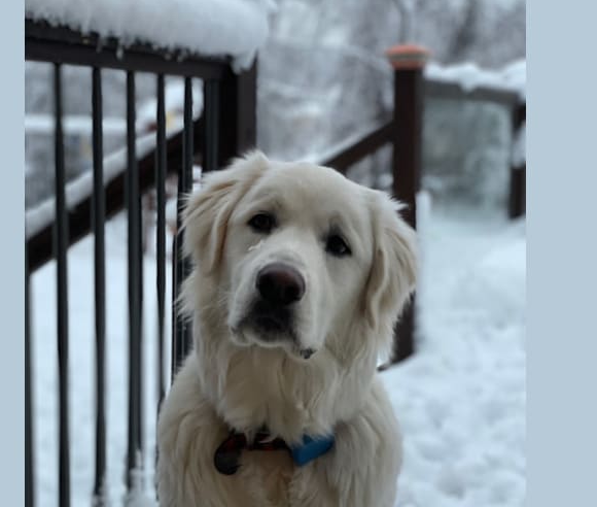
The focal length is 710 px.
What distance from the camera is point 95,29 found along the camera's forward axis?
6.16 feet

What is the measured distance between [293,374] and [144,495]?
1183mm

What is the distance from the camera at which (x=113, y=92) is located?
1214cm

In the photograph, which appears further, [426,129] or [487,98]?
[426,129]

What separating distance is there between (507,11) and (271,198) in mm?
12891

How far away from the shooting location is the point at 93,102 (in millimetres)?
2074

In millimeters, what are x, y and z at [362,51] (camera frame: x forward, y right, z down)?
(12900, 1162, -3656)

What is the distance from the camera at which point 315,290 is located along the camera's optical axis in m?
1.50

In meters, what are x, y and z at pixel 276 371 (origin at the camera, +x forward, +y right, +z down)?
(1.68, -0.05, 0.28)

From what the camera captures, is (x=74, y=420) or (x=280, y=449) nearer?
(x=280, y=449)

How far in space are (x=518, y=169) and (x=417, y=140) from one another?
401 centimetres

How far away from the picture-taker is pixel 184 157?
7.69 feet

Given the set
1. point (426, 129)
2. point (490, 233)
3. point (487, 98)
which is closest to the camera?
point (487, 98)

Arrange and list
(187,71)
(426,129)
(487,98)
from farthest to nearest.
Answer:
(426,129), (487,98), (187,71)

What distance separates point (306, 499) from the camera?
166cm

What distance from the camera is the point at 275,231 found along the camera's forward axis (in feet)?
5.29

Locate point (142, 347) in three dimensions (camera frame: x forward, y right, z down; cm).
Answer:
(245, -54, 33)

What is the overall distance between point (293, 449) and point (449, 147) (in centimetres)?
980

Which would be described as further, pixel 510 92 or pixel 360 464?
pixel 510 92

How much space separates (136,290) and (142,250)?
0.17 m

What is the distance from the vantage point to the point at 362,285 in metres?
1.71

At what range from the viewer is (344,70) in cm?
1314

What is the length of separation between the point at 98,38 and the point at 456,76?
14.6ft
